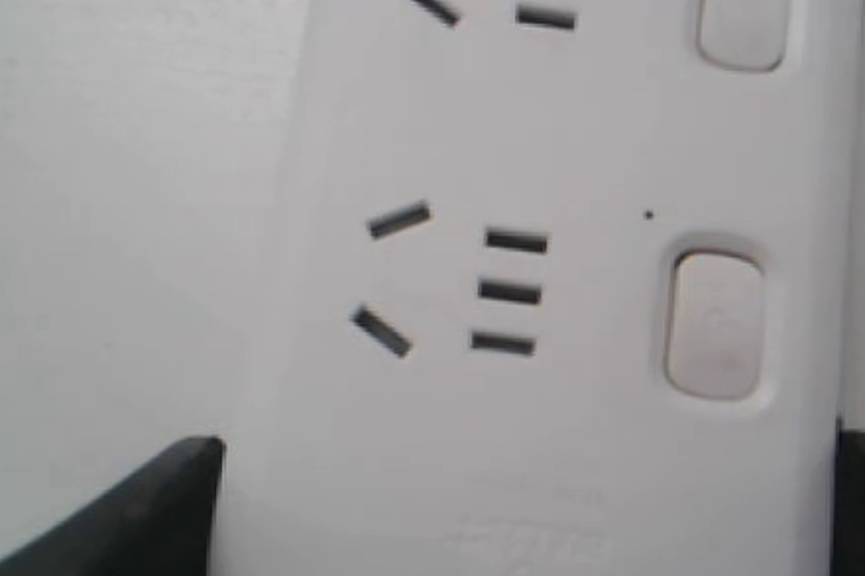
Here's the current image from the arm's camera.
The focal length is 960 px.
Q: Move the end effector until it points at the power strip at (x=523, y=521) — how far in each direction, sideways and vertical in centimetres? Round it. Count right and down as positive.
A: (0, -1)
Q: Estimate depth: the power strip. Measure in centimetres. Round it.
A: 10
